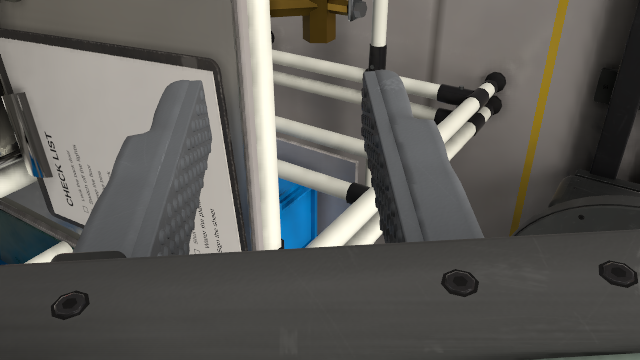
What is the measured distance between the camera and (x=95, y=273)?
7.6 centimetres

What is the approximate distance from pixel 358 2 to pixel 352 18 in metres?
0.012

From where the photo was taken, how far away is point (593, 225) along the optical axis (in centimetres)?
83.2

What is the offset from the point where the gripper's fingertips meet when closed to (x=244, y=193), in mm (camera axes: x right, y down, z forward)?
(-52, 33, 297)

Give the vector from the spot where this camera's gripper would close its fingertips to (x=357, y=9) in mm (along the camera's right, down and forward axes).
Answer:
(38, -103, 244)

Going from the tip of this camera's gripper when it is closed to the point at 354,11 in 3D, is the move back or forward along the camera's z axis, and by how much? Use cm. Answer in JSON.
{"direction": "forward", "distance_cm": 24.6}

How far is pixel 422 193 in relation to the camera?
0.108 metres

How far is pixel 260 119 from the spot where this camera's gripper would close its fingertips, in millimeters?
282

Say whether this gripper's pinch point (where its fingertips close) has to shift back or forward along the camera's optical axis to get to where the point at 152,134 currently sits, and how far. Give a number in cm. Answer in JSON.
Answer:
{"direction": "back", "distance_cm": 3.2}

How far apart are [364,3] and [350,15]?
0.044 ft

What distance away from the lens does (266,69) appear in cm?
42.3

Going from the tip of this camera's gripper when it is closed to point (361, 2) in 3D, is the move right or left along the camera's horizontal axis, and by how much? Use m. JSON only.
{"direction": "right", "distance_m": 0.041}

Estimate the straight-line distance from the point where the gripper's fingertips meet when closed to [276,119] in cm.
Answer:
84.9

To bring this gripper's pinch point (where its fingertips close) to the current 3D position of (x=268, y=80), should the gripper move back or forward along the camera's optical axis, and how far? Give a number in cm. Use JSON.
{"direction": "forward", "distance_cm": 26.7}

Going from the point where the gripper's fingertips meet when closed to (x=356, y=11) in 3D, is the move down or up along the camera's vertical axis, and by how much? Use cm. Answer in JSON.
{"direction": "up", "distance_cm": 10.2}

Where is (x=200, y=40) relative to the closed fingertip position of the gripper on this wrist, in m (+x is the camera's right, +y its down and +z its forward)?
(-0.078, -0.081, 0.248)

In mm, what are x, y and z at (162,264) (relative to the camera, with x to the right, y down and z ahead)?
(-22, 12, 77)

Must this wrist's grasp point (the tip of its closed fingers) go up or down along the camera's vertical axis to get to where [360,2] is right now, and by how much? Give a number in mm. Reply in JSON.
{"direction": "up", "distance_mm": 108}

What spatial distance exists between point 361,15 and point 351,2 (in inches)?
0.49

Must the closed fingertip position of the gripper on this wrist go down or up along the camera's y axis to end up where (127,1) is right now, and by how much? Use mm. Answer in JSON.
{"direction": "up", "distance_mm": 118}
